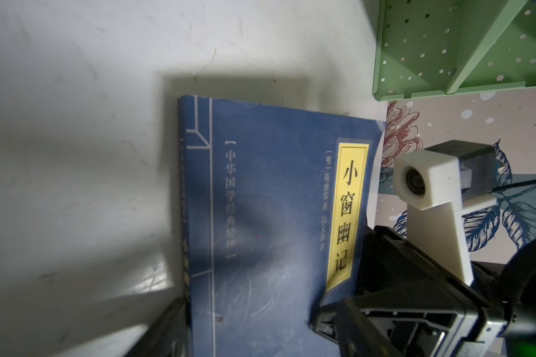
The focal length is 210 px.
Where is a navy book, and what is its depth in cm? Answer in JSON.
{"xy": [277, 166], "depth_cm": 10.5}
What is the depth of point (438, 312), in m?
0.120
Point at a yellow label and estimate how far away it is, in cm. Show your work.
Position in the image: (351, 151)
Opposite edges: (336, 285), (354, 143)
Apparent size = √((354 − 336)² + (285 − 143)²) = 143 px
True size ≈ 9.2 cm
Depth = focal length × true size / apparent size = 210 × 9.2 / 143 = 13.5 cm
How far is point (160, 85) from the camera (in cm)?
7.6
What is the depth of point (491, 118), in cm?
57.8
